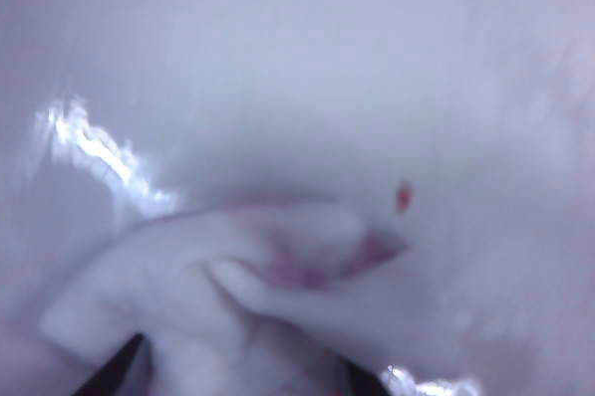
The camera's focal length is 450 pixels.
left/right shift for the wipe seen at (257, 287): 0.4 cm right
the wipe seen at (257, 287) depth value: 9.5 cm
